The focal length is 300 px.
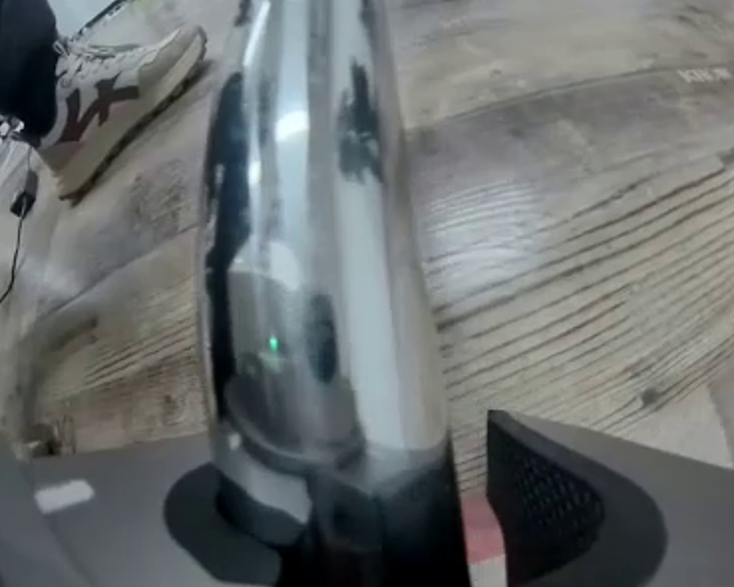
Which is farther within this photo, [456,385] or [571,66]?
[571,66]

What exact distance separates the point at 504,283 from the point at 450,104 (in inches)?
5.57

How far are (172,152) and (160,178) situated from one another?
0.04 metres

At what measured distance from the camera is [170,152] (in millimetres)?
277

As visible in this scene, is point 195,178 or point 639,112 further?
point 195,178

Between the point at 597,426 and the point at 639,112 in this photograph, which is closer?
the point at 597,426

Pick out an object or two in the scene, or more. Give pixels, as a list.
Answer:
- shoe (114, 88)
- tube (323, 166)

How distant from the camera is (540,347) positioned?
0.411ft

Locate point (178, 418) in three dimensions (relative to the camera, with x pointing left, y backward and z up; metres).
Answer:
(0.120, -0.173, -0.079)

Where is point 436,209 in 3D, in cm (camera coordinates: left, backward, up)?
(-3.9, -16.3, 4.8)

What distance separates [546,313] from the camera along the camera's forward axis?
129mm

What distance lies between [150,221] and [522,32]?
15.25 inches

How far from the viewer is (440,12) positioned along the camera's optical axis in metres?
0.24

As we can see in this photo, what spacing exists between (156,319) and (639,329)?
30.0 cm

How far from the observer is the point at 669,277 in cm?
11.0

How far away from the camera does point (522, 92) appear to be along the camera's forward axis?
0.17 m

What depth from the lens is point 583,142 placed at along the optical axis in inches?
5.78

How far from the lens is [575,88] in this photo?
0.16 m
